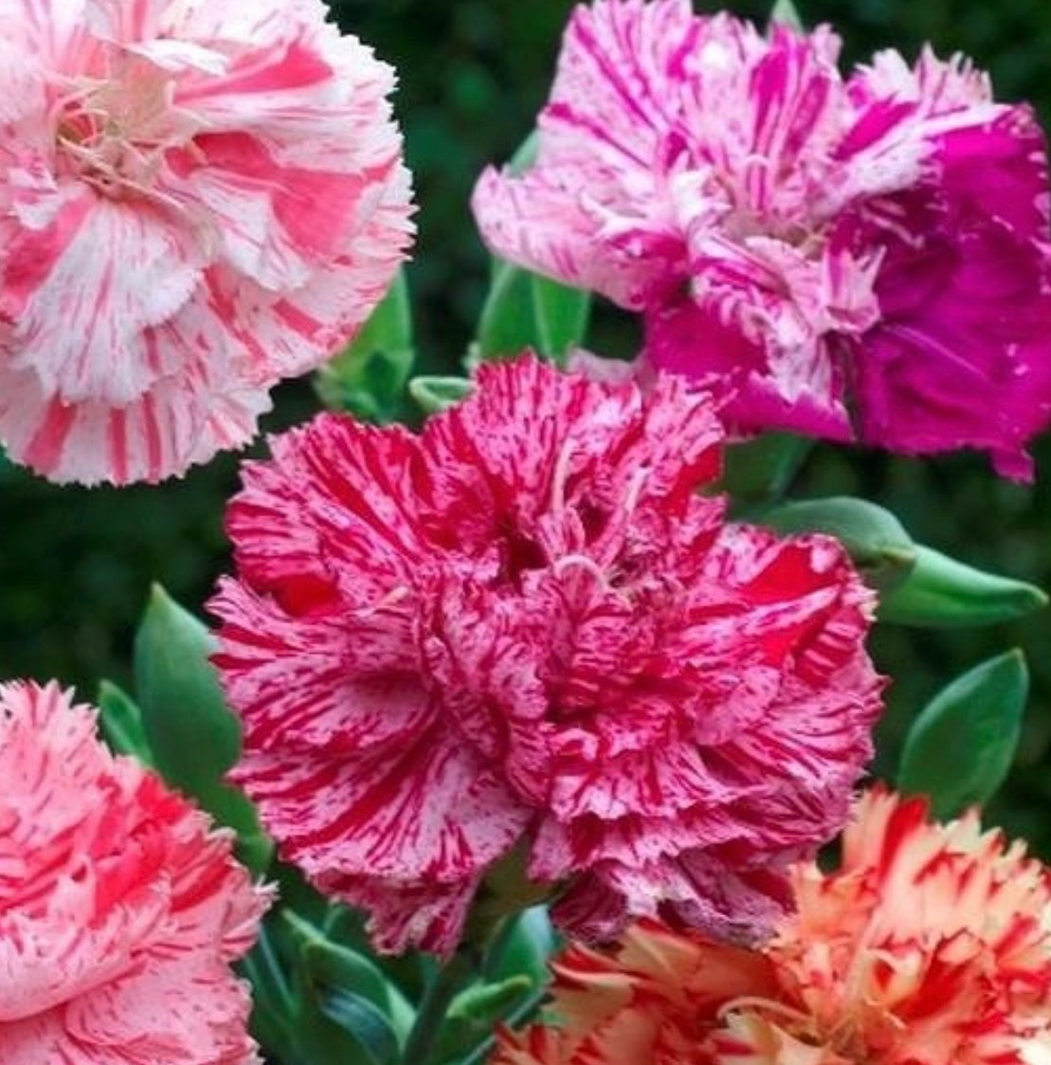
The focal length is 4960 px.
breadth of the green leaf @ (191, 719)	1 cm.
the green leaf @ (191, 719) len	3 cm.
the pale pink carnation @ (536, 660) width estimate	6 cm.
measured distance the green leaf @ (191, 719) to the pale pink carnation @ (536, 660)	10 cm.
